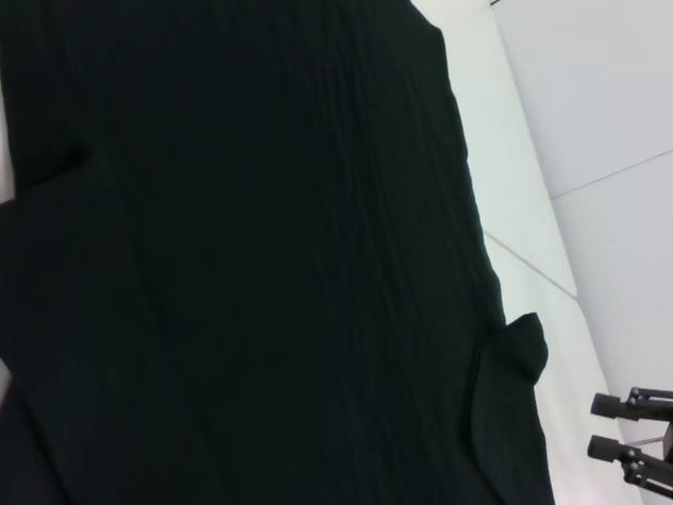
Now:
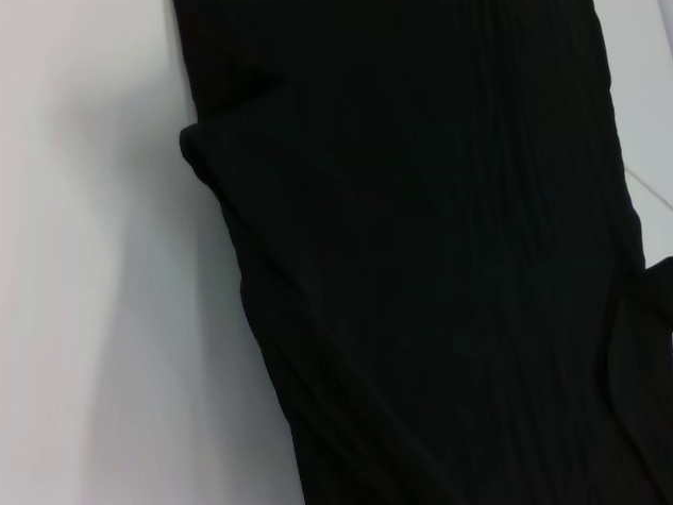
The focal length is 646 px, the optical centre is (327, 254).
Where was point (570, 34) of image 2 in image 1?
[427, 111]
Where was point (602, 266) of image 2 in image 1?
[464, 325]
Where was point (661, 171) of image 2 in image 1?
[520, 233]
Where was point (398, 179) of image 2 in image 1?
[253, 252]
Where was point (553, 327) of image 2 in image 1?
[416, 389]
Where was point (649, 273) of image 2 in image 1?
[508, 330]
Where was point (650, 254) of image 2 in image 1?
[511, 311]
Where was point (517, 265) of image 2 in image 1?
[378, 330]
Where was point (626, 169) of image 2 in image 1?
[486, 233]
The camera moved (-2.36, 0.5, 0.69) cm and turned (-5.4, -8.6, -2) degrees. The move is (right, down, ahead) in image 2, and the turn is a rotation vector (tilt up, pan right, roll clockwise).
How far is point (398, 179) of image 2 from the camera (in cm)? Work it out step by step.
Same point in image 1: (253, 252)
Lens distortion: small
With the camera's turn undone = (253, 252) rotated by (5.4, 8.6, 2) degrees = (351, 190)
Disparity in x = 351 − 398 = -47 px
Pixels from centre = 351 − 327 = 24 px
Depth = (focal length × move right − pixels from centre × move ahead) / disparity = (646 × (-2.36) − 24 × 0.69) / (-47) = (-1524.56 − 16.56) / (-47) = -1541.12 / (-47) = 32.8 cm
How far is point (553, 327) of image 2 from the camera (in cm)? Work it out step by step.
Same point in image 1: (416, 389)
Lens distortion: small
With the camera's turn undone = (416, 389) rotated by (5.4, 8.6, 2) degrees = (512, 334)
Disparity in x = 512 − 553 = -41 px
Pixels from centre = 512 − 327 = 185 px
Depth = (focal length × move right − pixels from centre × move ahead) / disparity = (646 × (-2.36) − 185 × 0.69) / (-41) = (-1524.56 − 127.65) / (-41) = -1652.21 / (-41) = 40.3 cm
